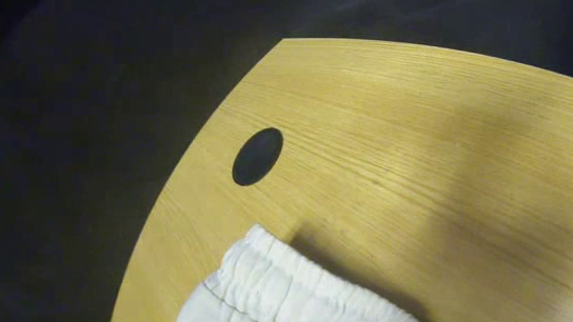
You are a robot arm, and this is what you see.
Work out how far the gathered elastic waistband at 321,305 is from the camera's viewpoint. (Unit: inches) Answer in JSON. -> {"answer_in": 5.6}
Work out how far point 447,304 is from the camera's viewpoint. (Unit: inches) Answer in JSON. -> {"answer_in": 4.8}
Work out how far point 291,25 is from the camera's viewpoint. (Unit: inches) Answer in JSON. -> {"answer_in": 14.8}
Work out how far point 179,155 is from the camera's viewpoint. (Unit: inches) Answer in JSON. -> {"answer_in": 14.0}
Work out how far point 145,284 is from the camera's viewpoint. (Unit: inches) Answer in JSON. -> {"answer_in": 11.6}
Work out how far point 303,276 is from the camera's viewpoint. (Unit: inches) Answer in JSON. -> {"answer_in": 6.0}
